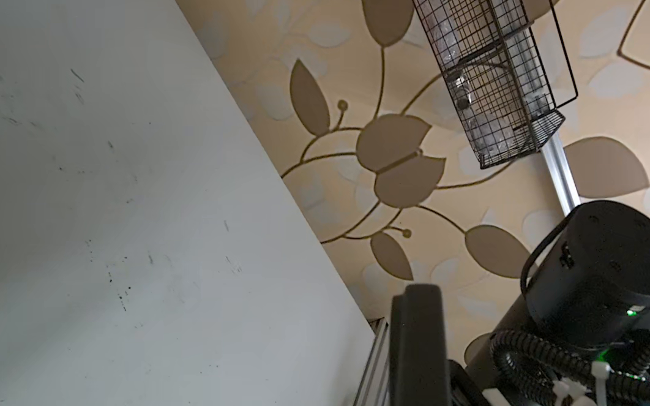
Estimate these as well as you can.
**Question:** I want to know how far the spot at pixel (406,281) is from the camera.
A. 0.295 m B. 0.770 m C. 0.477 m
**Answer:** B.

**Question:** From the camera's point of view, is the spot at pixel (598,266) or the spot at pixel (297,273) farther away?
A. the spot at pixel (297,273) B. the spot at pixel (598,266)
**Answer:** A.

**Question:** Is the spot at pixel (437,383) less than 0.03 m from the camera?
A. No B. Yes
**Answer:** A.

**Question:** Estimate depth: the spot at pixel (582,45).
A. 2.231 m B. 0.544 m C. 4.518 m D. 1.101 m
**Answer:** B.

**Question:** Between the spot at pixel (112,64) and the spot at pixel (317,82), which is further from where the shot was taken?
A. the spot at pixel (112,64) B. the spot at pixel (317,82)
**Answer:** B.

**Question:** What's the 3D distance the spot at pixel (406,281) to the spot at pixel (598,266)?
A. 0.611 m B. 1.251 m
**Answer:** A.

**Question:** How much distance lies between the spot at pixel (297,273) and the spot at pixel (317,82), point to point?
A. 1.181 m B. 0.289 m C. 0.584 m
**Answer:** B.

